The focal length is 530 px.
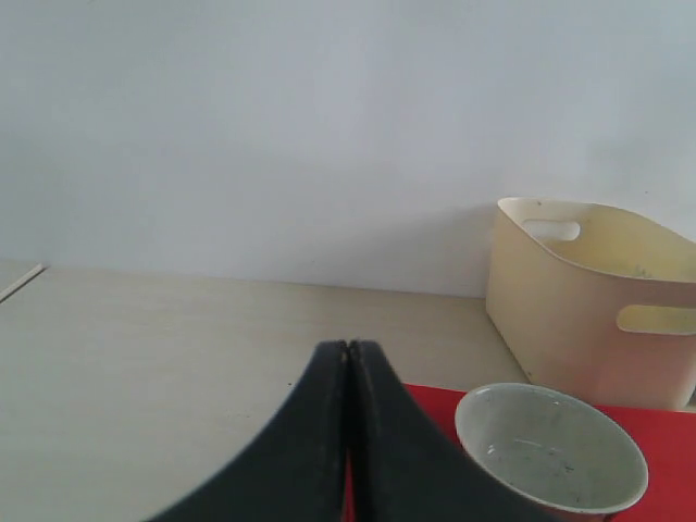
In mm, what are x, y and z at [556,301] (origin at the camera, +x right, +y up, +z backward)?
(196, -60, -502)

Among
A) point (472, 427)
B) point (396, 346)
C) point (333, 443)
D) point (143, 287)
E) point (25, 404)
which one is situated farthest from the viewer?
point (143, 287)

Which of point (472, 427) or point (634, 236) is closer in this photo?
point (472, 427)

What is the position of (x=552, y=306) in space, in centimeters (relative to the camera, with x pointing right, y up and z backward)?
(19.5, -6.5, -50.8)

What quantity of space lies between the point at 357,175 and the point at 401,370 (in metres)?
0.249

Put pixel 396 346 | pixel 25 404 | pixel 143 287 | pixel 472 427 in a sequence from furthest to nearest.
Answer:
pixel 143 287 → pixel 396 346 → pixel 25 404 → pixel 472 427

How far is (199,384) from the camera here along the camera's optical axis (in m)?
0.497

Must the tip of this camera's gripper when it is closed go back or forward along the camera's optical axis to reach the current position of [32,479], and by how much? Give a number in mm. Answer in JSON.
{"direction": "forward", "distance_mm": 265}

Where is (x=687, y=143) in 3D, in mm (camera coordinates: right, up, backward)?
(410, 113, -650)

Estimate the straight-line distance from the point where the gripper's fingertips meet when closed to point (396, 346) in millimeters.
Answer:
481

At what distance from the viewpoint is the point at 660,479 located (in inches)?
16.57

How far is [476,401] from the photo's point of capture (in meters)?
0.402

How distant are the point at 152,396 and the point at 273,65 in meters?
0.373

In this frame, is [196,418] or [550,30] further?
[550,30]

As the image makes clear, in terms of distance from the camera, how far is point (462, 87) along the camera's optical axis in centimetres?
62.0

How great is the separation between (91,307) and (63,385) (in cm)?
15.0

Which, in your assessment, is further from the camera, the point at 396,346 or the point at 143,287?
the point at 143,287

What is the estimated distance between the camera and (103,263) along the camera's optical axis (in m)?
0.708

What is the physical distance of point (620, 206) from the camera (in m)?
0.683

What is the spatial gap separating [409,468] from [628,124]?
2.216 ft

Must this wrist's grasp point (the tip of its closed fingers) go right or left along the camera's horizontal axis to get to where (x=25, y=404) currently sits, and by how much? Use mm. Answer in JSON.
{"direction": "left", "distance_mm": 269}

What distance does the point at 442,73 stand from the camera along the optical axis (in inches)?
24.17

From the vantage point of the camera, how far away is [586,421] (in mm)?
401

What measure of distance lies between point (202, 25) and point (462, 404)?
1.560 feet

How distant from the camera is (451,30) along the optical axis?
59.4cm

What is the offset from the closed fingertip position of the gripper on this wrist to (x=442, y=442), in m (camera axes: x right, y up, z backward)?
(0.012, 0.002, 0.042)

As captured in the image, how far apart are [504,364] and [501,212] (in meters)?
0.176
